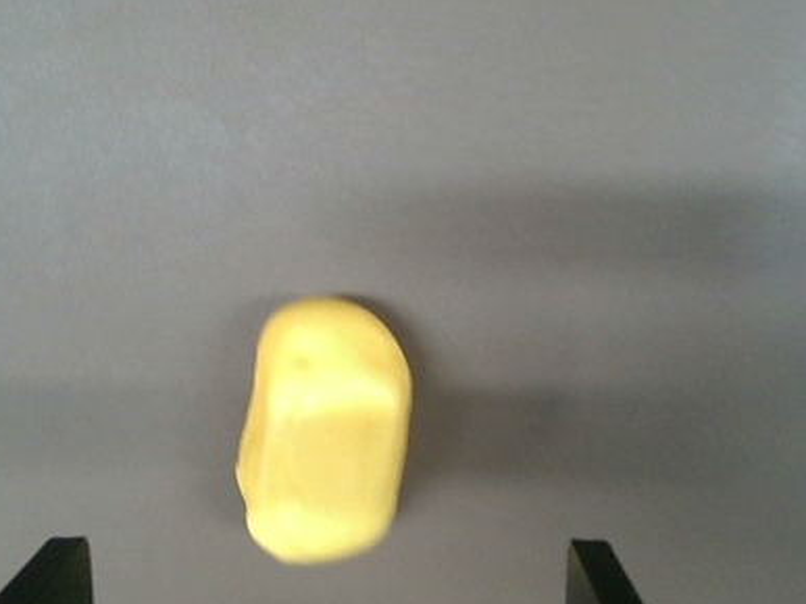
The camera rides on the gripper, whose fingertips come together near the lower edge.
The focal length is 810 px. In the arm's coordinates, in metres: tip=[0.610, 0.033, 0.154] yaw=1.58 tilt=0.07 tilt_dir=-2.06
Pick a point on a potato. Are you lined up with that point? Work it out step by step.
Potato: at (323, 457)
Where the gripper would land: (369, 465)
Gap right in the picture ≈ -0.014 m
Gap up in the picture ≈ 0.003 m
Picture right, in the arm's axes = (cos(yaw), sin(yaw)) = (cos(1.58), sin(1.58)) = (-0.009, 1.000)
Picture up, in the arm's axes = (-sin(yaw), cos(yaw)) = (-1.000, -0.009)
Move = gap right * picture right + gap up * picture up = -0.014 * (-0.009, 1.000) + 0.003 * (-1.000, -0.009) = (-0.003, -0.014) m
Target = tip + move = (0.610, 0.033) + (-0.003, -0.014) = (0.607, 0.019) m
Length of the move = sqrt((-0.003)^2 + (-0.014)^2) = 0.014 m
Lined up (within 0.02 m)? 0.014 < 0.02, so yes
